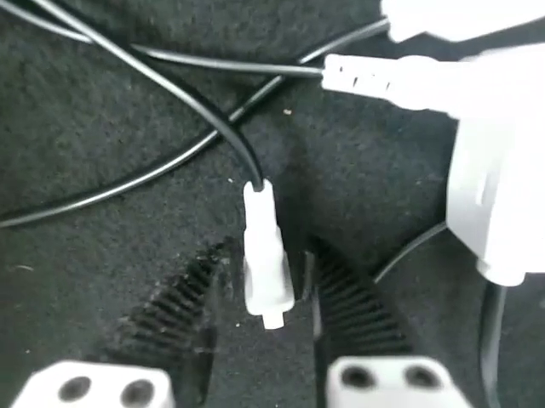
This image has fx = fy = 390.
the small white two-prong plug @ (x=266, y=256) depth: 110 millimetres
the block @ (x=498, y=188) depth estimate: 88 millimetres
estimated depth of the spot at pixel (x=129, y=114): 110 millimetres
